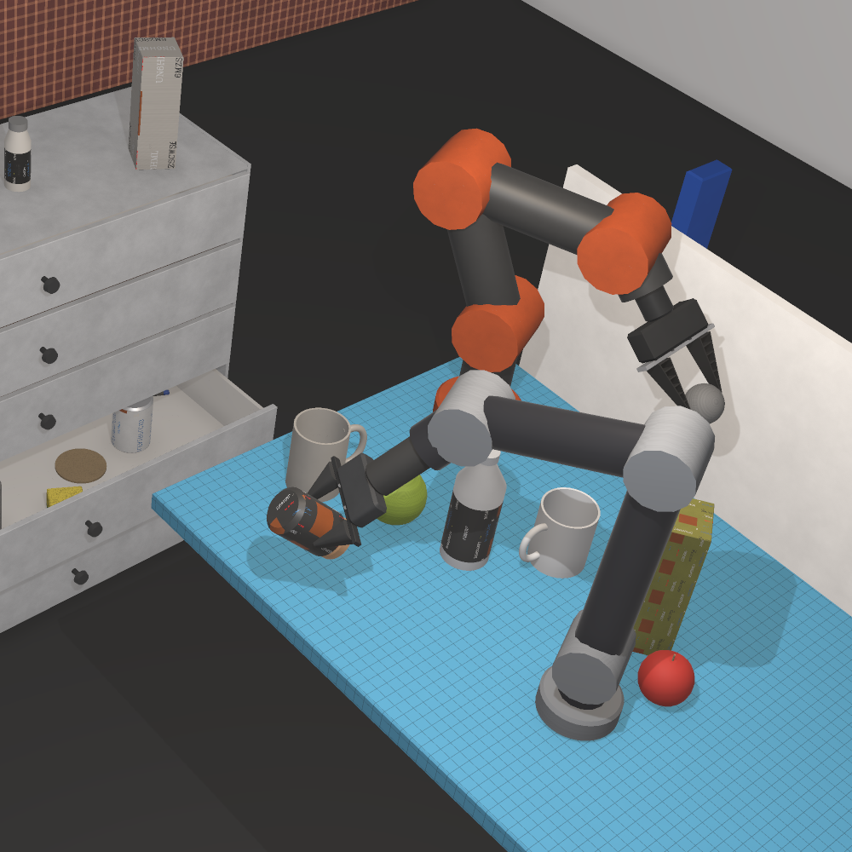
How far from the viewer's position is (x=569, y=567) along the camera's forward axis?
2.224 m

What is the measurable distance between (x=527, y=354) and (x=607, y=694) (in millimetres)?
878

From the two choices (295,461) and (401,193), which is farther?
(401,193)

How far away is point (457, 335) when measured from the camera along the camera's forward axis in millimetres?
2332

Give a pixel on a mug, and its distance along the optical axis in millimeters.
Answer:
(561, 532), 2186 millimeters

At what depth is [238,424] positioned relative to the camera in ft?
10.059

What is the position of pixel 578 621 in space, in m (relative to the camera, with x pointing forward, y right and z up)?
(1.975, 0.181, -0.231)

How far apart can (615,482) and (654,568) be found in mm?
538

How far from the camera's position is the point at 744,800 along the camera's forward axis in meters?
1.990

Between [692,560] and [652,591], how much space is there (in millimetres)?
74

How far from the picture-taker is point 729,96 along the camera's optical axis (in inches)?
193.79

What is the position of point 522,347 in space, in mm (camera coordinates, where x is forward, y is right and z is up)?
(2323, 134, 109)

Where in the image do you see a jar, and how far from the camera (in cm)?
(303, 520), 199.8 cm

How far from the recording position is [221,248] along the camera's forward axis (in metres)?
2.987

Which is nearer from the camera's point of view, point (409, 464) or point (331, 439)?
point (409, 464)

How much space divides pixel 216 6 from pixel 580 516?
2.804 m

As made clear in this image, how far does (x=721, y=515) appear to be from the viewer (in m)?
2.534

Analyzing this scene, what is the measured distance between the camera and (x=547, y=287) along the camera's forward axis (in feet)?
8.659

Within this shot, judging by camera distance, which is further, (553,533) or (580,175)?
(580,175)
